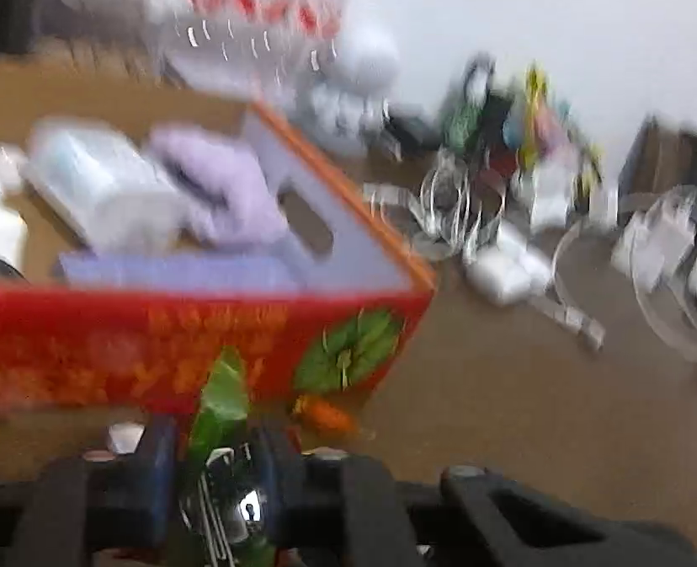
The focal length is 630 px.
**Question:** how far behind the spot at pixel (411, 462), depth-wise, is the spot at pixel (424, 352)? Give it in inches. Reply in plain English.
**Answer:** 3.4 inches behind.

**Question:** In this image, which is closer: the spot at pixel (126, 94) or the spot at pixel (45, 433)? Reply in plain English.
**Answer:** The spot at pixel (45, 433), I think.

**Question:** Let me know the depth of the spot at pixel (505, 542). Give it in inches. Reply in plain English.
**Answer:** Roughly 3.0 inches from the viewpoint.

